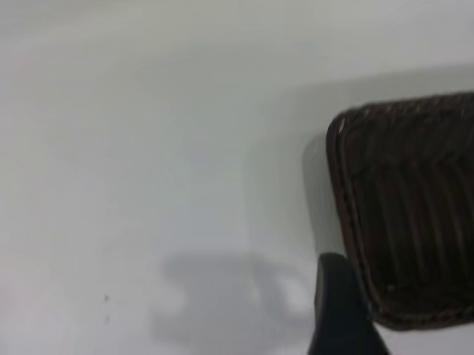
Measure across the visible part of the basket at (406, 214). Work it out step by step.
Real size ≈ 19.6 cm
Opposite edges: (399, 100), (399, 330)
Size in the image = 330 - 100 = 230 px
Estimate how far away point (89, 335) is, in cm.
45.8
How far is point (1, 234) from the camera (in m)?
0.48
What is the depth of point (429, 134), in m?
0.46
